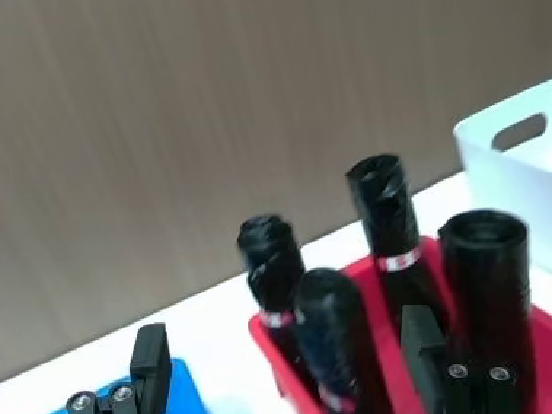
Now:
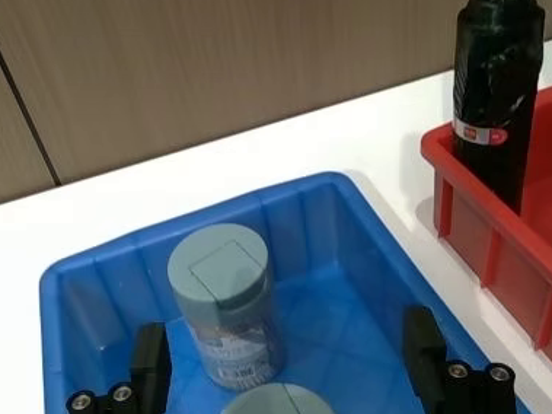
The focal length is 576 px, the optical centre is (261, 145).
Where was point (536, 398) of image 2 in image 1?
out of view
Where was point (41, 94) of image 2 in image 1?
out of view
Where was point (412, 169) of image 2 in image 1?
hidden
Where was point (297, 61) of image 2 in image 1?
[181, 256]
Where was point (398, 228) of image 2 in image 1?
[253, 393]
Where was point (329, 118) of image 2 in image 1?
[215, 298]
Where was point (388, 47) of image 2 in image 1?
hidden
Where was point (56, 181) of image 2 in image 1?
out of view
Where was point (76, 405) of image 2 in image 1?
on the gripper
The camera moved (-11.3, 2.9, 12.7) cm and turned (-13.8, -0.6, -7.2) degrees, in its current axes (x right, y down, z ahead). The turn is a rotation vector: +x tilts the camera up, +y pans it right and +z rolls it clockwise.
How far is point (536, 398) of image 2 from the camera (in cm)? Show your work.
Match in image 1: out of view, so can't triangulate
Estimated depth ~ 28.5 cm
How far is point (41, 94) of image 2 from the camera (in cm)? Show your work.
Match in image 1: out of view, so can't triangulate
Estimated depth ~ 43.0 cm
